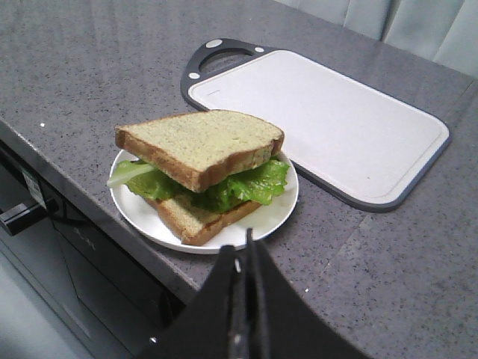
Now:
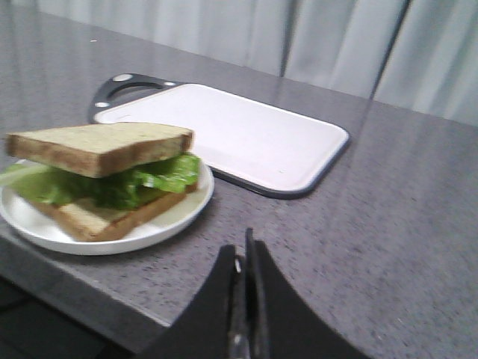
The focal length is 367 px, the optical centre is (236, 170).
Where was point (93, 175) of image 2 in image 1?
[193, 189]
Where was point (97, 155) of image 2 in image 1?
[197, 172]
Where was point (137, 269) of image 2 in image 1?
hidden
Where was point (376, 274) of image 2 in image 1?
[456, 318]
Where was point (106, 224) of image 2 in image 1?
[201, 226]
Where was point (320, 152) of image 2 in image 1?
[414, 155]
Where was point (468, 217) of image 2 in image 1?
out of view
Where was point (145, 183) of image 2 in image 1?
[237, 196]
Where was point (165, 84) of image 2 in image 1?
[255, 50]
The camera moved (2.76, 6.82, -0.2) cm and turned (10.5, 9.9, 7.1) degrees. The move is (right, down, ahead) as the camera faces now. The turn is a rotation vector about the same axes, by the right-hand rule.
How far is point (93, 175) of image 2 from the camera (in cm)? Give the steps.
Same point in image 1: (193, 189)
Lens distortion: small
Without the rotation = (193, 189) rotated by (-10.5, -9.9, -7.1) degrees = (132, 270)
Parallax in y = 270 - 175 = 95 px
Pixels from centre = 270 - 170 = 100 px
Depth = (focal length * move down - pixels from centre * move ahead) / parallax = (367 * 6.82 - 100 * (-0.2)) / 95 = (2502.94 - (-20)) / 95 = 2522.94 / 95 = 26.6 cm
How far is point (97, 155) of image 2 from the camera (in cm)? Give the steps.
Same point in image 1: (197, 172)
Lens distortion: small
Without the rotation = (197, 172) rotated by (-10.5, -9.9, -7.1) degrees = (134, 251)
Parallax in y = 251 - 155 = 96 px
Pixels from centre = 251 - 170 = 81 px
Depth = (focal length * move down - pixels from centre * move ahead) / parallax = (367 * 6.82 - 81 * (-0.2)) / 96 = (2502.94 - (-16.2)) / 96 = 2519.14 / 96 = 26.2 cm
